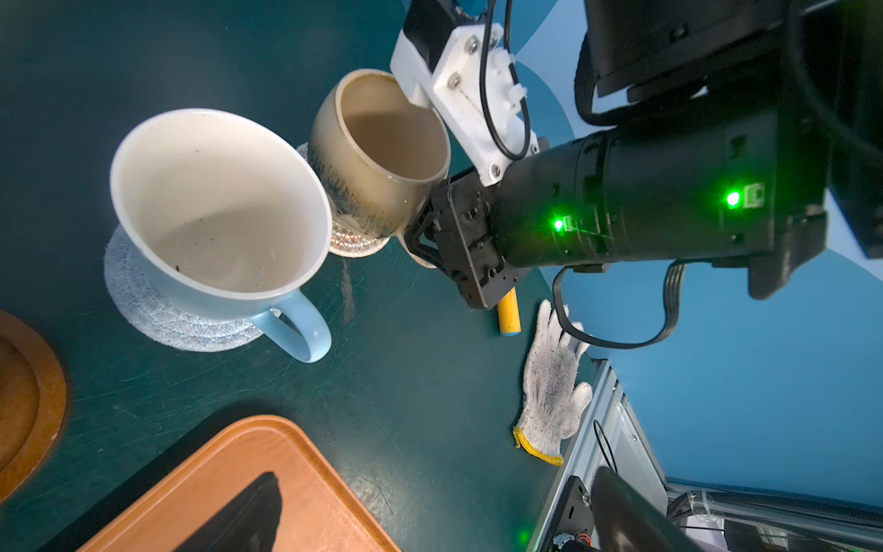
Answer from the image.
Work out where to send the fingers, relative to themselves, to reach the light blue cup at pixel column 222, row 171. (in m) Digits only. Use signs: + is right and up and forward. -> (-0.113, 0.072, 0.119)
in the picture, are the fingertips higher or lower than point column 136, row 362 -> lower
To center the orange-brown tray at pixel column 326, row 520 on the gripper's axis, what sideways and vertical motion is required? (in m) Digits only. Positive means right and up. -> (-0.078, -0.148)
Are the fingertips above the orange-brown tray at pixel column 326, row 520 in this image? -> yes
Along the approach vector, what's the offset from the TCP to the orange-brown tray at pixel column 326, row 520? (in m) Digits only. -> 0.076
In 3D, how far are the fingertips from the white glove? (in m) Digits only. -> 0.359
